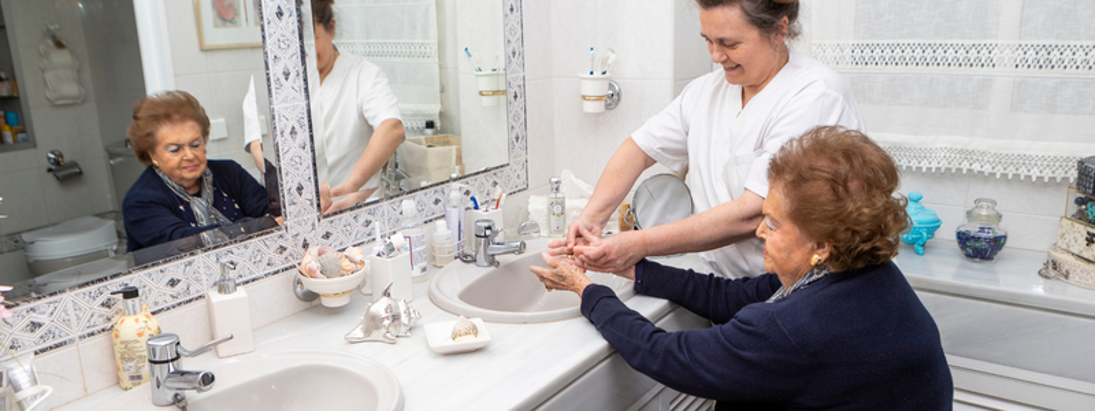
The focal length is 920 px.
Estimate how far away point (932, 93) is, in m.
2.589
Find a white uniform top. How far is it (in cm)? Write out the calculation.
Position in the image: (743, 137)
Opposite edges: (689, 184), (828, 69)
Apparent size = √((828 - 689)² + (184 - 69)²) = 180 px
Actual size ≈ 42.5 cm
Distance = focal length · actual size / apparent size = 920 · 42.5 / 180 = 217.2 cm
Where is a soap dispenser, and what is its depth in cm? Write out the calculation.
Position in the image: (133, 339)
Opposite edges: (132, 388), (134, 287)
Apparent size = √((134 - 132)² + (388 - 287)²) = 101 px
Actual size ≈ 18.1 cm
Distance = focal length · actual size / apparent size = 920 · 18.1 / 101 = 164.9 cm
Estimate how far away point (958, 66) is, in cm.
252.7
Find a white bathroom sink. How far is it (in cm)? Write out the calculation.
Position in the image: (512, 289)
Opposite edges: (430, 289), (633, 289)
Apparent size = 633 - 430 = 203 px
Actual size ≈ 49.6 cm
Distance = focal length · actual size / apparent size = 920 · 49.6 / 203 = 224.8 cm
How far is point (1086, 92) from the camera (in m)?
2.399
